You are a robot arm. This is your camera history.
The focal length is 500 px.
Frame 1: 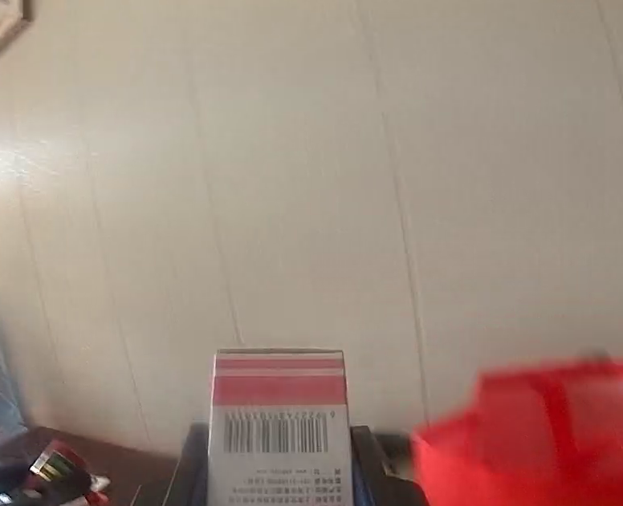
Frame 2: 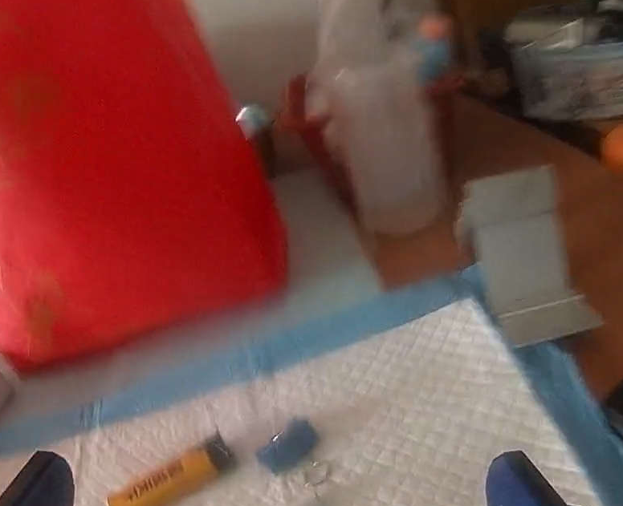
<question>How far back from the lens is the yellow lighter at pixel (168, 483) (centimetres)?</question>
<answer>23.5</answer>
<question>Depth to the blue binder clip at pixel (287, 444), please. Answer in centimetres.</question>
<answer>24.0</answer>
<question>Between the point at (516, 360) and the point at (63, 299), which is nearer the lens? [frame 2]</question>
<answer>point at (516, 360)</answer>
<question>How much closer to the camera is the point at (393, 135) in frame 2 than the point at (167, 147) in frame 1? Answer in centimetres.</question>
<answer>68.6</answer>
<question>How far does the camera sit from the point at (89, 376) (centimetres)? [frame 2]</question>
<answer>35.8</answer>
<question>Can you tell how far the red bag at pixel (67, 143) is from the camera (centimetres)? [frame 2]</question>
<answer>26.5</answer>
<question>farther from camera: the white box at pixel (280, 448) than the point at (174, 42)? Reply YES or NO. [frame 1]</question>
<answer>NO.</answer>
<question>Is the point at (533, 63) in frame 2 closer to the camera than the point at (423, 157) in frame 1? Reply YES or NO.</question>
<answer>YES.</answer>
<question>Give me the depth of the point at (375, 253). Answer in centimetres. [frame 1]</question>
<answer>84.4</answer>
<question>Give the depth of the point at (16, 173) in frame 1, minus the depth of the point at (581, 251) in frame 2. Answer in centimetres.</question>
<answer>104.7</answer>
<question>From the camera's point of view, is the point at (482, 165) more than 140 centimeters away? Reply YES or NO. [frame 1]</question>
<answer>NO.</answer>
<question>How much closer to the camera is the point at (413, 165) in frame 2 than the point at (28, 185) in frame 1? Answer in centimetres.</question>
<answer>97.1</answer>
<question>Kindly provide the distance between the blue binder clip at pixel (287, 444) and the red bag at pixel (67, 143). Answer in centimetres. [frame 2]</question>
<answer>21.3</answer>
